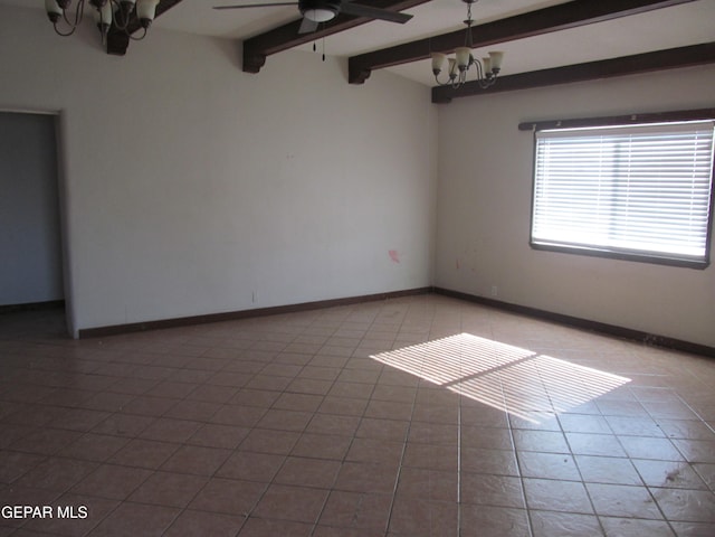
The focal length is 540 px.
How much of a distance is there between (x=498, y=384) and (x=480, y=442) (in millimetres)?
946

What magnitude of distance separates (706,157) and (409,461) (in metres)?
3.63

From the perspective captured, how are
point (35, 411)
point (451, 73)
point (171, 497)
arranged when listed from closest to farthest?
point (171, 497)
point (35, 411)
point (451, 73)

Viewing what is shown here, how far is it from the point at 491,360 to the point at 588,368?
0.75m

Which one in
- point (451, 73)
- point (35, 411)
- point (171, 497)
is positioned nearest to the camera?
point (171, 497)

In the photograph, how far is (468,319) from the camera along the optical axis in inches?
229

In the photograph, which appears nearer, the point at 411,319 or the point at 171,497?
the point at 171,497

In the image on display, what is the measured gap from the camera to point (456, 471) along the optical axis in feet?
9.02

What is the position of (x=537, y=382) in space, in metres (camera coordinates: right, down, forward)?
(1.33, 0.84, 3.99)

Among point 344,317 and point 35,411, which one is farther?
point 344,317

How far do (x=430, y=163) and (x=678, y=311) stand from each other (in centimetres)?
333

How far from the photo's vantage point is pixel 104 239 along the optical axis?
488 cm

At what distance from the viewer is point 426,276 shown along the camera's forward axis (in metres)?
7.08

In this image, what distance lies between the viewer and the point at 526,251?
5938mm

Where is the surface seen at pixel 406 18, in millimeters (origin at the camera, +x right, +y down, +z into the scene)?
(283, -1455, 3148)

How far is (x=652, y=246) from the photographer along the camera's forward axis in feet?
16.0

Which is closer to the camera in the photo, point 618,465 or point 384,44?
point 618,465

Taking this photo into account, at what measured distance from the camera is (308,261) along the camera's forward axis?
19.9 ft

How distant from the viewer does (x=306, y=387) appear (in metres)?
3.83

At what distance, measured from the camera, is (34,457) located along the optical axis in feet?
9.35

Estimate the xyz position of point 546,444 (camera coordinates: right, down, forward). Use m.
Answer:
(1.07, 0.99, 3.04)

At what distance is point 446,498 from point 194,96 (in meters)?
4.27

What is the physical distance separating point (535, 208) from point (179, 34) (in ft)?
13.0
